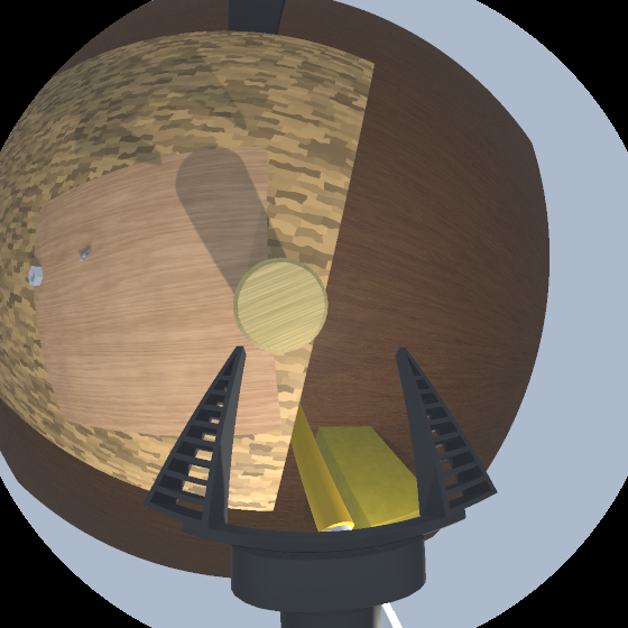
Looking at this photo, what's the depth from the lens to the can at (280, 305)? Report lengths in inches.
6.4 in or so.
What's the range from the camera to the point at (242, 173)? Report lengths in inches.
9.3 in.
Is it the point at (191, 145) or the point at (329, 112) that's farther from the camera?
It's the point at (329, 112).
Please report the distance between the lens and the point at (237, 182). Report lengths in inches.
Estimated at 9.3 in.
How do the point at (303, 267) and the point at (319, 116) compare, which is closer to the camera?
The point at (303, 267).
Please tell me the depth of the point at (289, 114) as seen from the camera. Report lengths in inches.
Somewhere near 9.2 in.
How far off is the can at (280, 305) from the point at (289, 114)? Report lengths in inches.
About 11.9 in, straight-line.
